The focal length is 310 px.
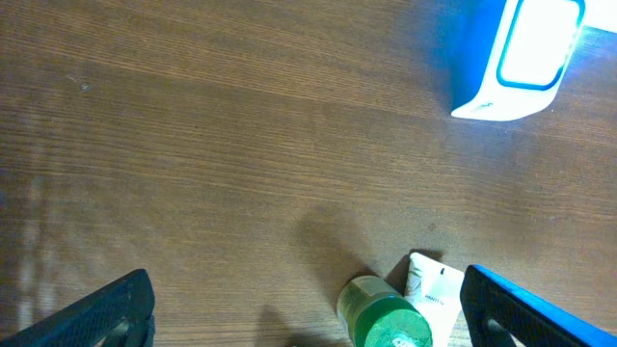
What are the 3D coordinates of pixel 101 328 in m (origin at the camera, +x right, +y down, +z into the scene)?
(-0.049, 0.036, 0.073)

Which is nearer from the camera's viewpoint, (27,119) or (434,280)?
(27,119)

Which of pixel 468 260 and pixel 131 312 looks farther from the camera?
pixel 468 260

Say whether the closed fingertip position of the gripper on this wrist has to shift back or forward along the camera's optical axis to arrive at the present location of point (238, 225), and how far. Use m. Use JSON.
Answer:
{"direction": "forward", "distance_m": 0.227}

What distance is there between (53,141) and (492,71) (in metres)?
0.42

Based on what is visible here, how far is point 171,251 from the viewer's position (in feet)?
1.02

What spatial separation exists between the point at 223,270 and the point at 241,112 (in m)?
0.16

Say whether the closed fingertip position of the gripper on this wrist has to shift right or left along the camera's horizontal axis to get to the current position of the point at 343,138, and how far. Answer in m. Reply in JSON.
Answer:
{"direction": "right", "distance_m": 0.037}

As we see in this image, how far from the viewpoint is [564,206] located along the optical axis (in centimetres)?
40.3

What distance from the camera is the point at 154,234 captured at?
30.7 cm

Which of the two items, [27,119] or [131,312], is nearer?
[131,312]

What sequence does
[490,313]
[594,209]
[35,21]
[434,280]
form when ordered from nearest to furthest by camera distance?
[490,313] → [35,21] → [434,280] → [594,209]

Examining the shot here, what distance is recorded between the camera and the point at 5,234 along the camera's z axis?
28.2 centimetres

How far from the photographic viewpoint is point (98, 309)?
0.07 metres

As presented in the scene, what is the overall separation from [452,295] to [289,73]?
31.4 cm

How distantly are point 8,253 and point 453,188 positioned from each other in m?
0.46

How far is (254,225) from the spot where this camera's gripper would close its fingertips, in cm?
23.8

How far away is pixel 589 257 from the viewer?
1.359 ft

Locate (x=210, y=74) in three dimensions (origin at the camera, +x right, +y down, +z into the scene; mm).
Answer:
(-99, -99, 312)

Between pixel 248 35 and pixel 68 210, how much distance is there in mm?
242

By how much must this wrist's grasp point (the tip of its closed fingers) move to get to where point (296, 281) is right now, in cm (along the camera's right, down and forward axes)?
(-1.4, 8.3, 24.2)

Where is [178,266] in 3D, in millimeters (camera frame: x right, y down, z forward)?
(-132, 93, 313)

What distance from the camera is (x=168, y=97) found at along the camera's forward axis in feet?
1.00

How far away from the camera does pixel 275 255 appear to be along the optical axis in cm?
33.2

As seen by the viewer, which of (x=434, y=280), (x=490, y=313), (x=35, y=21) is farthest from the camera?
(x=434, y=280)

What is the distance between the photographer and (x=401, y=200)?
358mm

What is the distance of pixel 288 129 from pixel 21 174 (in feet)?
0.82
